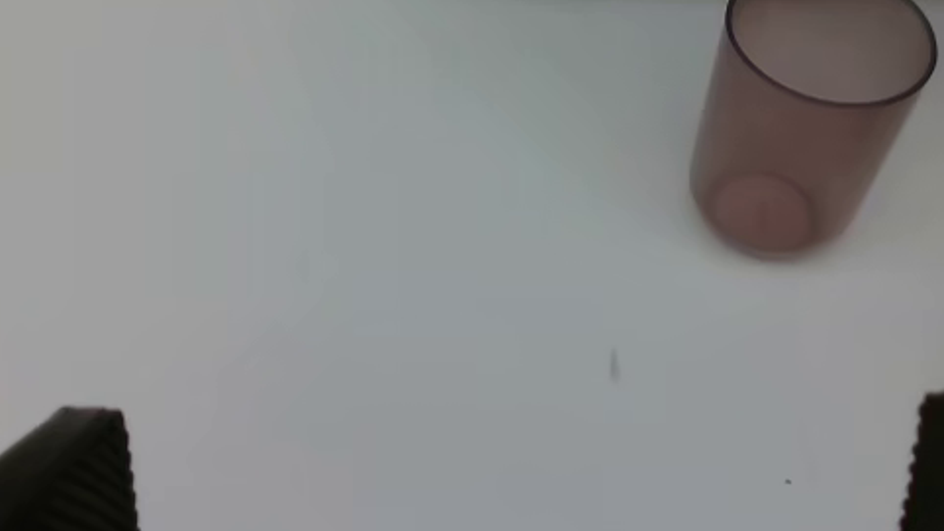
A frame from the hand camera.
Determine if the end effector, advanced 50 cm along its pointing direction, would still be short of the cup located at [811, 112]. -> Nope.
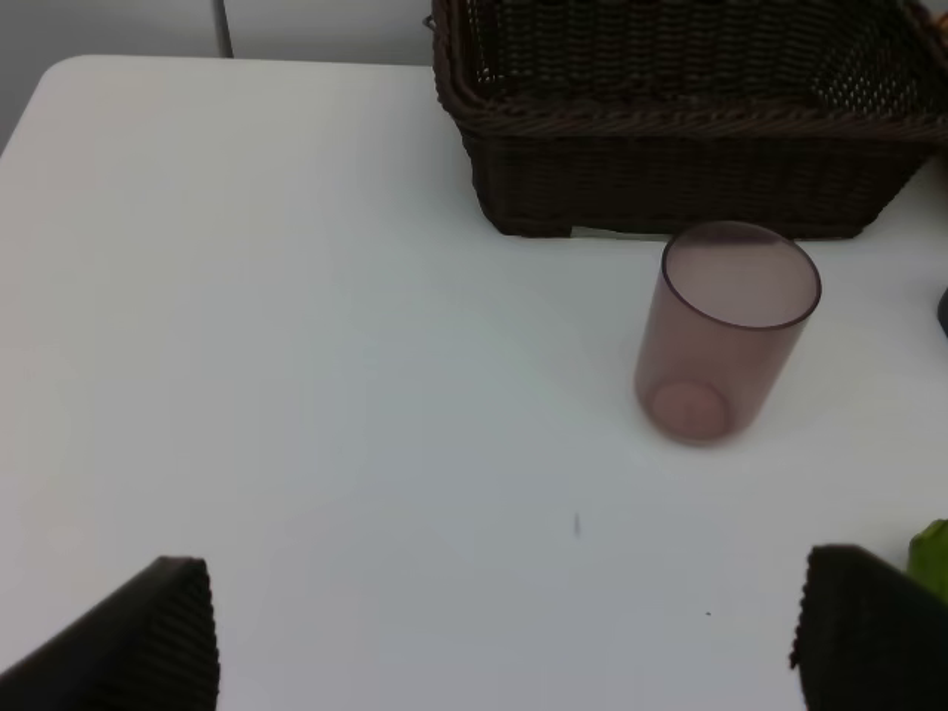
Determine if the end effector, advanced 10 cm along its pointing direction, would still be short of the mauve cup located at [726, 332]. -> Yep.
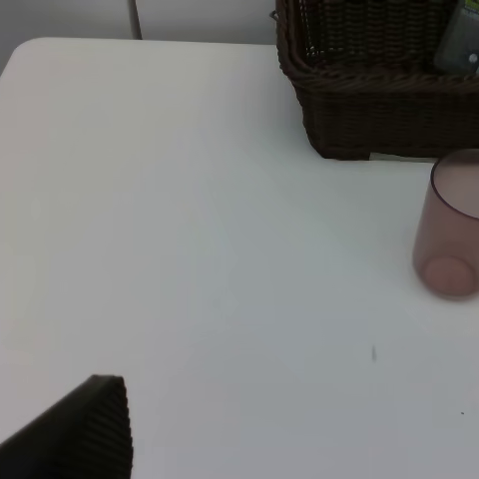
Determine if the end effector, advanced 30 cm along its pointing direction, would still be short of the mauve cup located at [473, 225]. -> Nope.
